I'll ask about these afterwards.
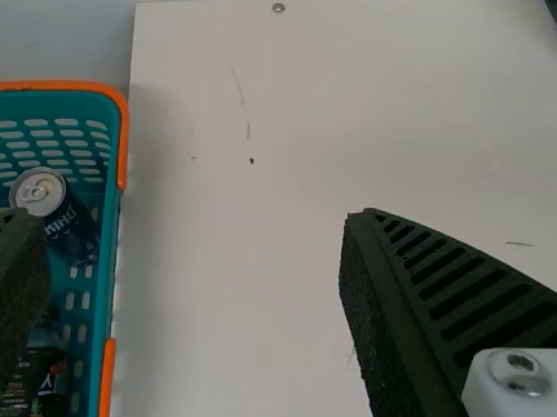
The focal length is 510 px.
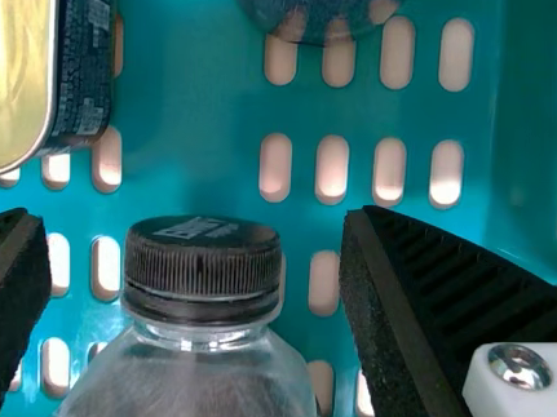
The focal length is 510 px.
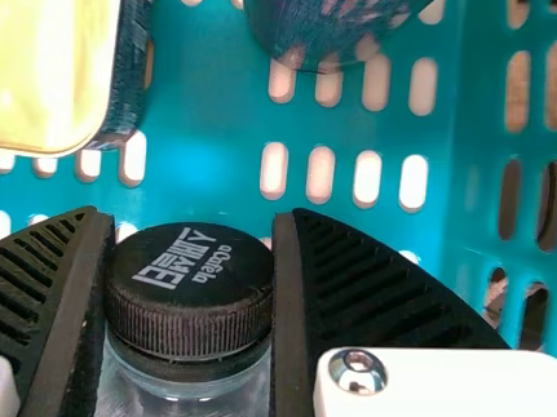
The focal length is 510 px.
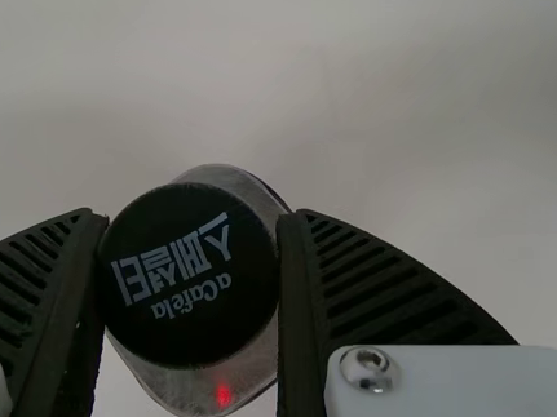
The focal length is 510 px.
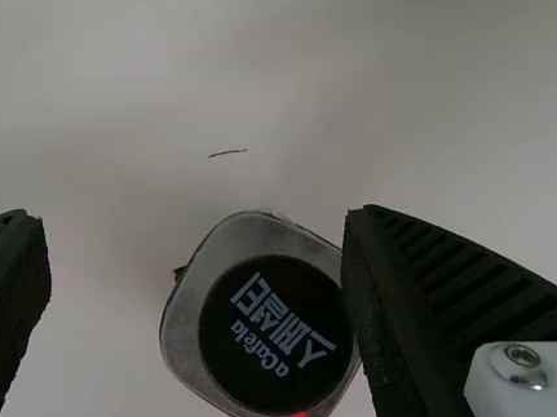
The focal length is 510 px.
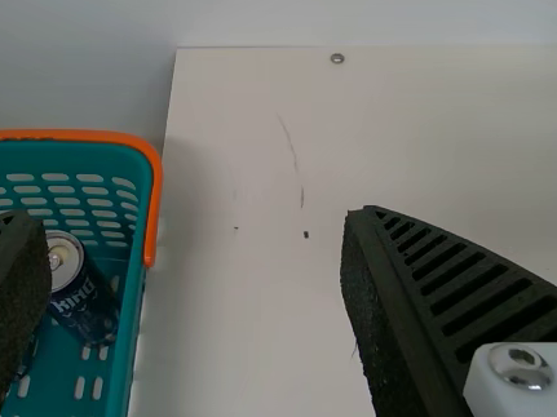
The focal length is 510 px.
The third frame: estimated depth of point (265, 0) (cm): 12
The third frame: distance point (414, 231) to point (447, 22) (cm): 8
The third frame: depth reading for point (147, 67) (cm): 19
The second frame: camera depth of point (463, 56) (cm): 16
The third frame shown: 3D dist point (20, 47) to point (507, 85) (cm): 15
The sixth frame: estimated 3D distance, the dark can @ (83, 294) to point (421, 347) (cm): 37
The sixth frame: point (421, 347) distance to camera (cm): 8
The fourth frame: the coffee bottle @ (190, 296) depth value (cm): 11
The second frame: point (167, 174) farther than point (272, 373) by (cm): 4
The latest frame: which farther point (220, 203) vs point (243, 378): point (220, 203)
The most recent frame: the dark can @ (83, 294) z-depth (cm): 40
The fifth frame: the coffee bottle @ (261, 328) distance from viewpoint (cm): 12
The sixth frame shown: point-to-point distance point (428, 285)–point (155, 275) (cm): 33
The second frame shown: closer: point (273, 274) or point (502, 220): point (273, 274)
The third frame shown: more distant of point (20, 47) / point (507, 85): point (507, 85)
